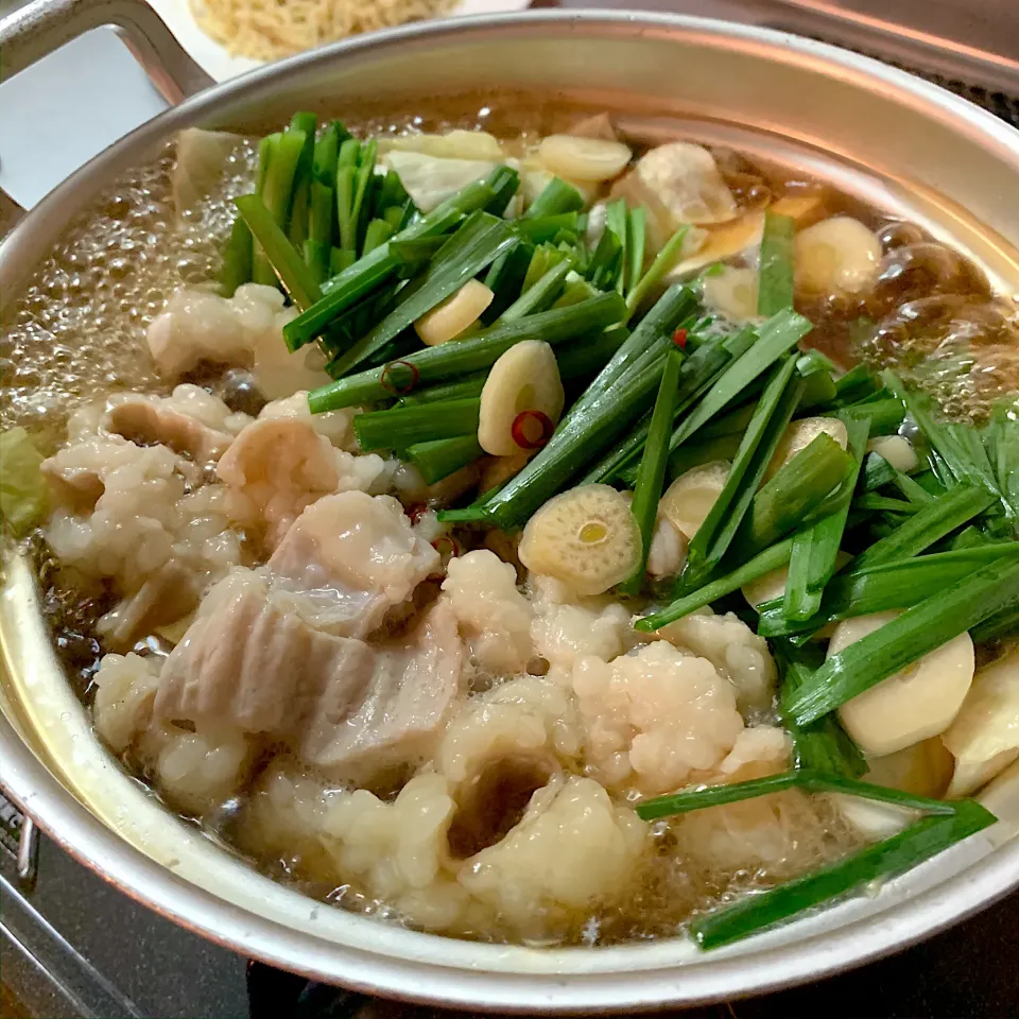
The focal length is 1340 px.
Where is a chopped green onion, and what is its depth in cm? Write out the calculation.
Location: (473, 350)
Opposite edges: (308, 401), (620, 303)
Span in pixels = √((620 - 308)² + (401 - 303)²) = 327 px
True span ≈ 5.8 cm
Depth = focal length · true span / span in pixels = 1340 · 5.8 / 327 = 23.8 cm
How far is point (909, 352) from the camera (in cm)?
25.8
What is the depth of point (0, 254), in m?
0.26
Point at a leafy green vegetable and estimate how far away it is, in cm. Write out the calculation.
Location: (841, 877)
Opposite edges: (696, 938), (989, 811)
Span in pixels = √((989 - 696)² + (938 - 811)²) = 319 px
True span ≈ 4.5 cm
Depth = focal length · true span / span in pixels = 1340 · 4.5 / 319 = 18.9 cm
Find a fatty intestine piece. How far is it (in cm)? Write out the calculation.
Location: (311, 680)
Opposite edges: (171, 655), (453, 706)
Span in pixels = √((453 - 171)² + (706 - 655)²) = 287 px
True span ≈ 4.5 cm
Depth = focal length · true span / span in pixels = 1340 · 4.5 / 287 = 21.0 cm
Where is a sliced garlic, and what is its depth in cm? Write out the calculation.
Location: (905, 692)
Opposite edges: (842, 721), (973, 661)
Span in pixels = √((973 - 842)² + (721 - 661)²) = 144 px
True span ≈ 2.1 cm
Depth = focal length · true span / span in pixels = 1340 · 2.1 / 144 = 19.5 cm
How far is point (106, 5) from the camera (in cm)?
26.4
